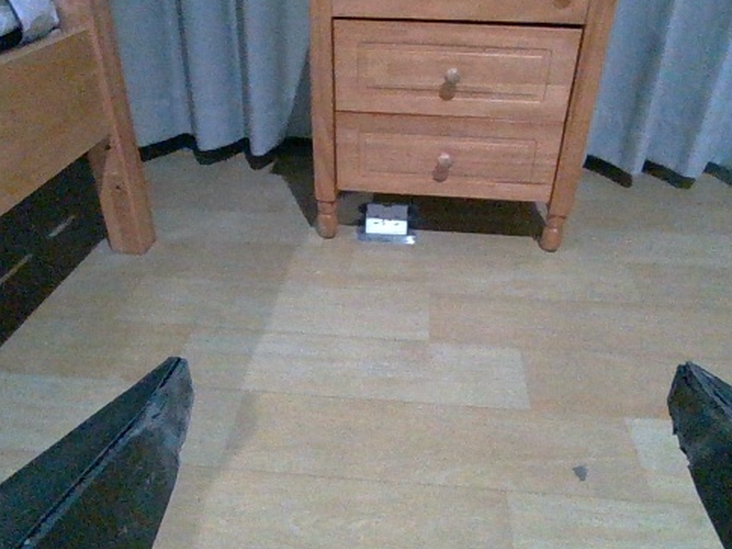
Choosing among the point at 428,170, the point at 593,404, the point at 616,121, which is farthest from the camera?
the point at 616,121

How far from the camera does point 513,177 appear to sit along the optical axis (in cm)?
99.4

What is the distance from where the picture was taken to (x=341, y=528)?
2.116 feet

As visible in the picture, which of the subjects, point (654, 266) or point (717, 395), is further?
point (654, 266)

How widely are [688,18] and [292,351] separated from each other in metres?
0.962

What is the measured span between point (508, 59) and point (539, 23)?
0.216ft

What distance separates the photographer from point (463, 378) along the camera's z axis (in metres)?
0.832

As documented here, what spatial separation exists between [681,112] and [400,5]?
71.5 cm

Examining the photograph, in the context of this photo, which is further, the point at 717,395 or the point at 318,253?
the point at 318,253

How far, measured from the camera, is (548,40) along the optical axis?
2.860ft

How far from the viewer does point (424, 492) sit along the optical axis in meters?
0.682

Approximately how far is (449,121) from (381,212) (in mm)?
254

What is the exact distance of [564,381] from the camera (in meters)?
0.826

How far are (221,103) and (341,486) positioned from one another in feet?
2.936

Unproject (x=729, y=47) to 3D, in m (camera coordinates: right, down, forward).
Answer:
(0.688, -0.429, 1.110)

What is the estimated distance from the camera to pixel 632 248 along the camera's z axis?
111.7 centimetres

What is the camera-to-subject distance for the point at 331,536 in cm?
63.8

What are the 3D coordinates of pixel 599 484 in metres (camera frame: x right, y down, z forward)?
(0.266, 0.239, 0.687)

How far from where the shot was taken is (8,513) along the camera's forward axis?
0.219 feet

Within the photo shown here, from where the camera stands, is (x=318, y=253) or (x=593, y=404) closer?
(x=593, y=404)

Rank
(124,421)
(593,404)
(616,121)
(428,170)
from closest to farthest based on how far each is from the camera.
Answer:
(124,421)
(593,404)
(428,170)
(616,121)

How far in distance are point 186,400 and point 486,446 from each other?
2.242 ft

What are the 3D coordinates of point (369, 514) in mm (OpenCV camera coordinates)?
(4, 260, 659)
